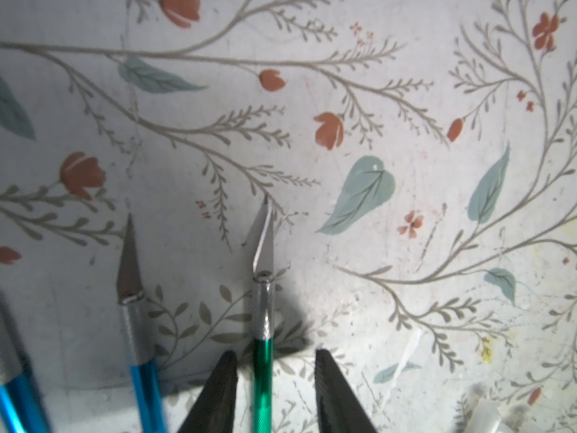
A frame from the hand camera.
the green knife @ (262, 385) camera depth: 3.8 inches
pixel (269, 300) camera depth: 3.7 inches
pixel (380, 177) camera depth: 3.9 inches
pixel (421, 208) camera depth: 4.2 inches
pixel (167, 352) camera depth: 3.4 inches
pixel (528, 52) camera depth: 4.2 inches
